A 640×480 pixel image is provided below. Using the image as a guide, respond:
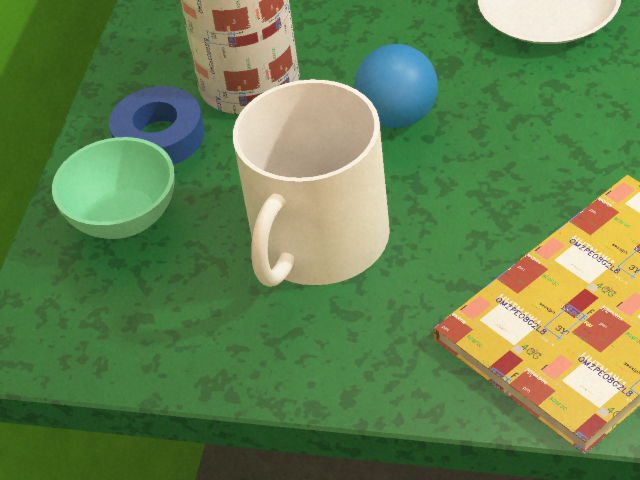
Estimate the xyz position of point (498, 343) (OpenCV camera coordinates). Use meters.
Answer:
(0.107, 0.062, 0.934)

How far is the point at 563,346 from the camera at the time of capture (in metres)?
0.93

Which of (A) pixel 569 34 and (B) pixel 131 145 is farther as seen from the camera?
(A) pixel 569 34

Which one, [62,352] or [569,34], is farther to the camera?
[569,34]

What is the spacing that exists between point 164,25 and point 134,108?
0.12 meters

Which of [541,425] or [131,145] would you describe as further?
[131,145]

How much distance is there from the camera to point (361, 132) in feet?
3.27

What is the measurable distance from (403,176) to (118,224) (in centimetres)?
19.7

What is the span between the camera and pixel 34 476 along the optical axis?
56.79 inches

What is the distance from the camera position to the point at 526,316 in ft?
3.10

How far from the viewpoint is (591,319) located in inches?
36.97

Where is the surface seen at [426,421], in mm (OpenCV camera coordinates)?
(63, 107, 916)

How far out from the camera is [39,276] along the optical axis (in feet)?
3.37

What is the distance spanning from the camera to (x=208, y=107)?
1.12m

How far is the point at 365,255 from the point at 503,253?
0.293ft

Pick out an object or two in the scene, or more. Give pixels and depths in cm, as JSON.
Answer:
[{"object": "mug", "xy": [316, 210], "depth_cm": 94.6}]

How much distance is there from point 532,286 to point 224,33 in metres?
0.27

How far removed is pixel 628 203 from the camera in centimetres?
100.1
